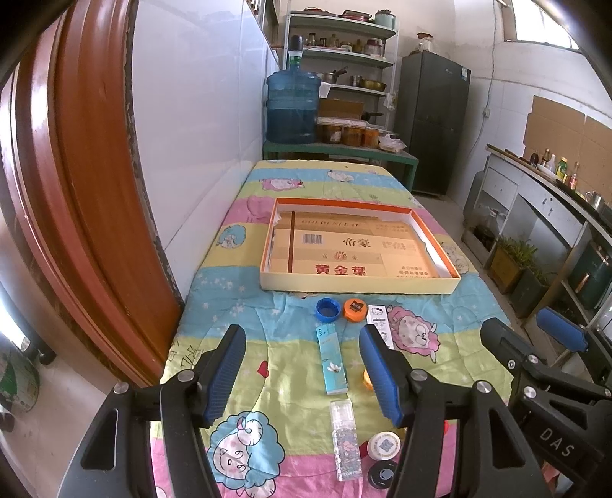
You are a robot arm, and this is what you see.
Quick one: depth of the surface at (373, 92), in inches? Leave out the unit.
64.0
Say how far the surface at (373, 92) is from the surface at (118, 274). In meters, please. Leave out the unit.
2.302
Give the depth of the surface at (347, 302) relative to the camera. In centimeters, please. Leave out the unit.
28.9
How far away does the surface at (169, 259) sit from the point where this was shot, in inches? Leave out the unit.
10.0
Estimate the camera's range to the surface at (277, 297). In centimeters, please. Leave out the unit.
29.9
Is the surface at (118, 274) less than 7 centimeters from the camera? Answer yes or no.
No.
